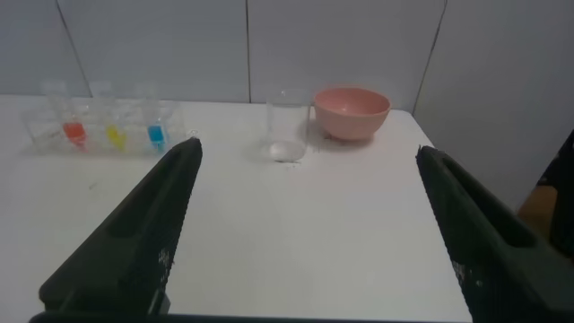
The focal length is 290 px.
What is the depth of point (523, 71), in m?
0.641
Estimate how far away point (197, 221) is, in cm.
39.4
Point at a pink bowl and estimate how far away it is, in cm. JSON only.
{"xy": [357, 101], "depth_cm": 62.6}
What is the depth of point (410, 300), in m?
0.308
